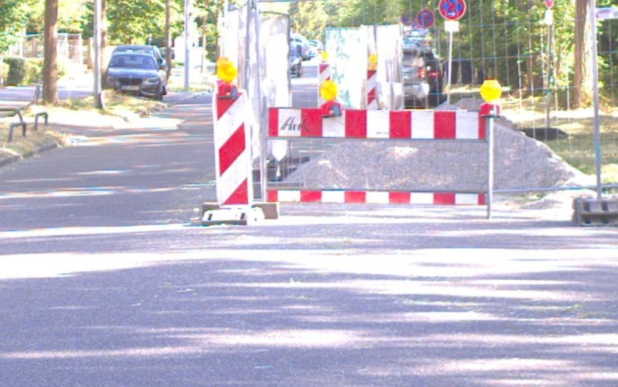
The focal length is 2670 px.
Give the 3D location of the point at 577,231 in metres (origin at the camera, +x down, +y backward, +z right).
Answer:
(0.32, -22.79, 2.28)

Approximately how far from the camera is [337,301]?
1621 cm

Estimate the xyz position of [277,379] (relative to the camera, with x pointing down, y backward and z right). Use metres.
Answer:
(0.85, -12.34, -0.15)

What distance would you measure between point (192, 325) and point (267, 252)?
503 centimetres

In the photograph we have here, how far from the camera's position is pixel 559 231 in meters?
22.8

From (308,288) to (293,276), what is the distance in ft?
3.03

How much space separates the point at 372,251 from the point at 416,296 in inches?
145

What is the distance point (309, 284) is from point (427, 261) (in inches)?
75.1

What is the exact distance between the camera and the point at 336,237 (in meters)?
21.7

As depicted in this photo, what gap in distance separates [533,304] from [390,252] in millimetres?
3891

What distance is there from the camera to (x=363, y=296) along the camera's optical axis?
16.6 metres

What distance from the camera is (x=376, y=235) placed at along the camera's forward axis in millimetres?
22169

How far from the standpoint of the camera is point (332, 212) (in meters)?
25.0

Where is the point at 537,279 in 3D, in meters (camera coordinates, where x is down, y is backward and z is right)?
(0.57, -17.76, 1.51)

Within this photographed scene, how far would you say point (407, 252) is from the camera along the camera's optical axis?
20.0 meters

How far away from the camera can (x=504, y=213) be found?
25031mm

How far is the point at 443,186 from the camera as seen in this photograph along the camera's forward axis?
94.8 ft

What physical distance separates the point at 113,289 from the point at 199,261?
6.32 feet
